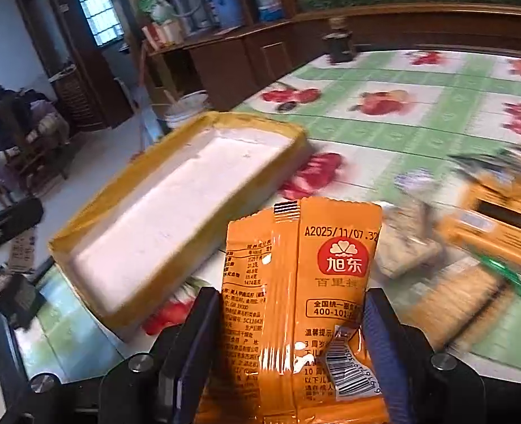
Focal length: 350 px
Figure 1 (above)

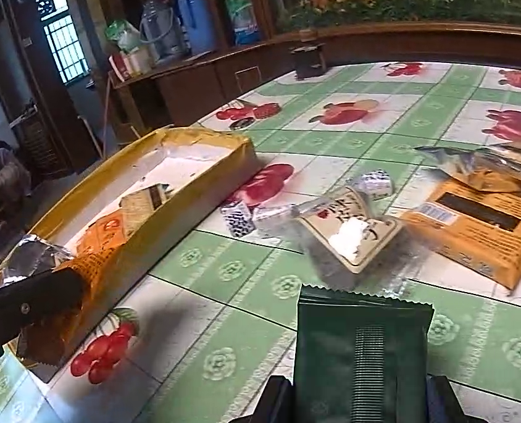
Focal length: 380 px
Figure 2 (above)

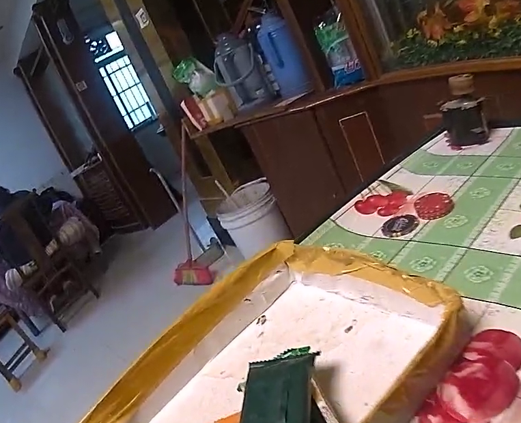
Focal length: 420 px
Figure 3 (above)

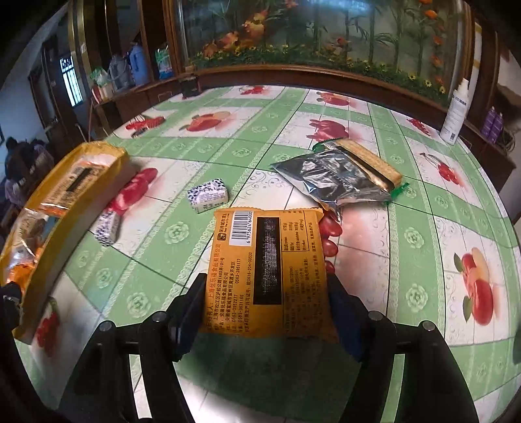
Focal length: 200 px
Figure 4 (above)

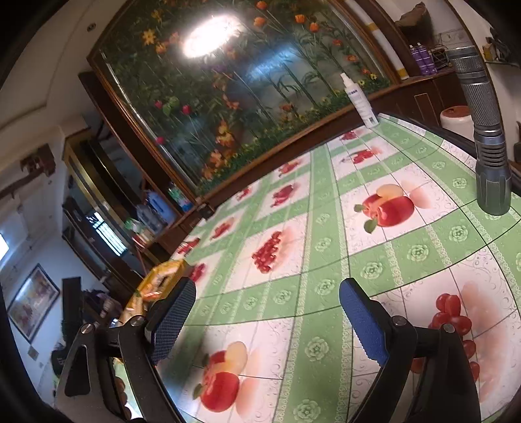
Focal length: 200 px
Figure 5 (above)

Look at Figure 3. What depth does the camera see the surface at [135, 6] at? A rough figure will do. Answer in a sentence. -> The depth is 194 cm.
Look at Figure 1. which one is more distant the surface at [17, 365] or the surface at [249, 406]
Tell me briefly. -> The surface at [17, 365].
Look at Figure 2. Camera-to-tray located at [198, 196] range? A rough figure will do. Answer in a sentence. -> The tray located at [198, 196] sits about 34 cm away.
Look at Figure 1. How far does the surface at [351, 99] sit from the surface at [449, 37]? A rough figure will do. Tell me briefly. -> ~88 cm
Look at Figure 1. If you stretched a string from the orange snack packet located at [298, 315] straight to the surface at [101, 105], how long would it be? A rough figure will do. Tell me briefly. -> Approximately 396 cm.
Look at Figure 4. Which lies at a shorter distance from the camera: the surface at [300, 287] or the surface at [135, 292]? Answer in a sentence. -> The surface at [300, 287] sits closer.
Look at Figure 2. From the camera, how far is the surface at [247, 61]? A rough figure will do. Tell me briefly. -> Approximately 153 cm.
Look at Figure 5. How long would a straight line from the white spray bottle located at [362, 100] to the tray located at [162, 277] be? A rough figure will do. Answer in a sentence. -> My estimate is 69 cm.
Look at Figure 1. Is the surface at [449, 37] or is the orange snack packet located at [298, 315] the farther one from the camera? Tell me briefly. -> Looks like the surface at [449, 37].
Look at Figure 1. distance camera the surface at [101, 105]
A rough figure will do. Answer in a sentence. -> It's roughly 344 cm from the lens.
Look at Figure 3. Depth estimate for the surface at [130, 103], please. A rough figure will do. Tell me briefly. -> Depth: 480 cm.
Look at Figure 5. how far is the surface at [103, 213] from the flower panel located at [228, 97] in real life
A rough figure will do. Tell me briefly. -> Estimated: 203 cm.
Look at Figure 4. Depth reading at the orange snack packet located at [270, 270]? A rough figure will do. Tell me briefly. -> Maybe 11 cm.
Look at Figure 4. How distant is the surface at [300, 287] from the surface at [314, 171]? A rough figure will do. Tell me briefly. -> approx 10 cm
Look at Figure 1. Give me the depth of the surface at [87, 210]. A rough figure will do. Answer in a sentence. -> I'd say 41 cm.
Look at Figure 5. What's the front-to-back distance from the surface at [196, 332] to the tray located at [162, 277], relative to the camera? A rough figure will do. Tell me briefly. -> 19 cm.
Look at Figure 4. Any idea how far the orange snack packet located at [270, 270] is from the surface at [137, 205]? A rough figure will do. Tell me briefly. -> Approximately 16 cm.
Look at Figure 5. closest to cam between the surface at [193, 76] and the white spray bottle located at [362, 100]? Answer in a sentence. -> The white spray bottle located at [362, 100] is nearer the lens.
